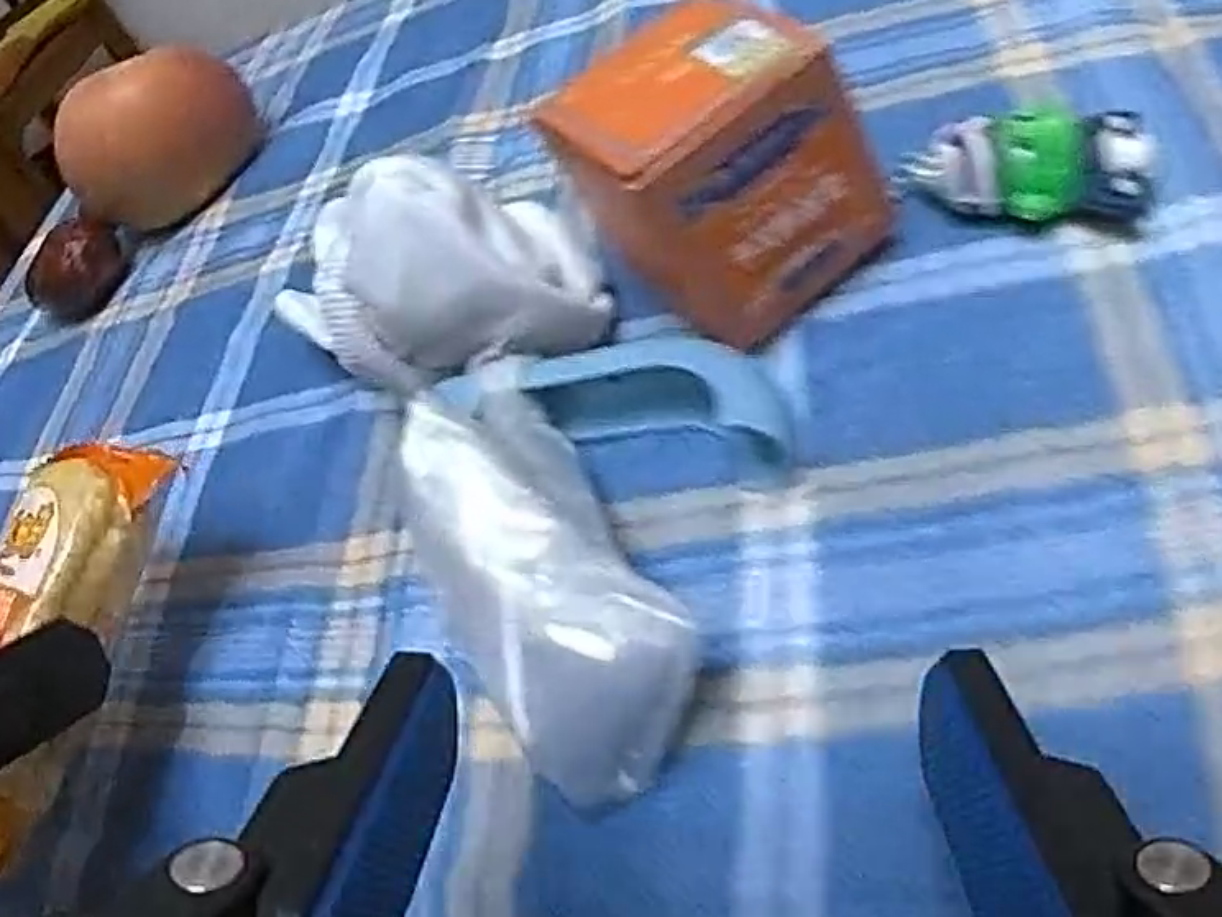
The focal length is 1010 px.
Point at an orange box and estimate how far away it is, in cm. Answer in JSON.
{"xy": [712, 145], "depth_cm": 16.2}
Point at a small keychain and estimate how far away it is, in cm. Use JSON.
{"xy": [1030, 166], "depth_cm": 18.1}
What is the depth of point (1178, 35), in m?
0.21
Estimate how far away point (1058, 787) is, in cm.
8.8
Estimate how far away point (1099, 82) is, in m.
0.21
